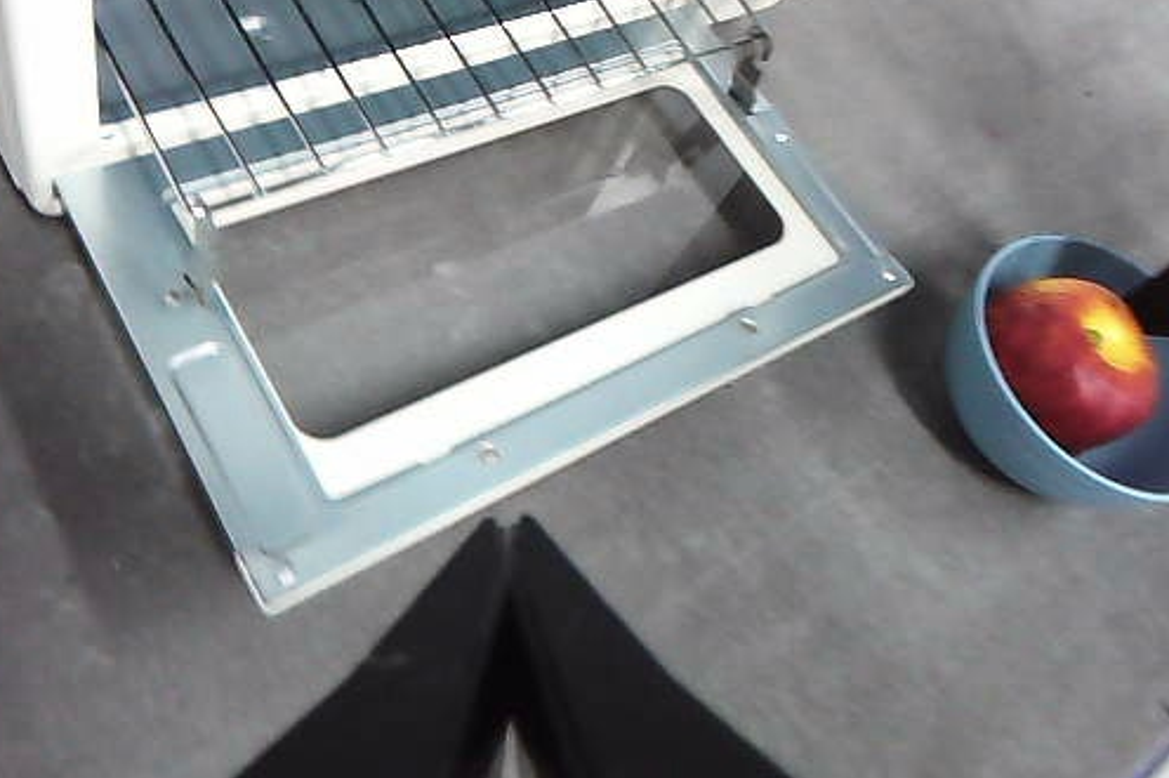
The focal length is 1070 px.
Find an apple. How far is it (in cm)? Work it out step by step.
Location: (1071, 347)
Edge pixels: (1037, 281), (1115, 437)
Size in the image = sqrt((1115 - 1037)^2 + (437 - 281)^2) = 174 px
True size ≈ 6.8 cm
Depth = focal length * true size / size in the image = 1070 * 6.8 / 174 = 41.8 cm
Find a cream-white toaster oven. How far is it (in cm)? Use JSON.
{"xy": [359, 22], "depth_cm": 47.2}
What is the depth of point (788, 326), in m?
0.425
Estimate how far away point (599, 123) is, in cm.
50.6
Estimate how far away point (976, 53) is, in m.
0.616
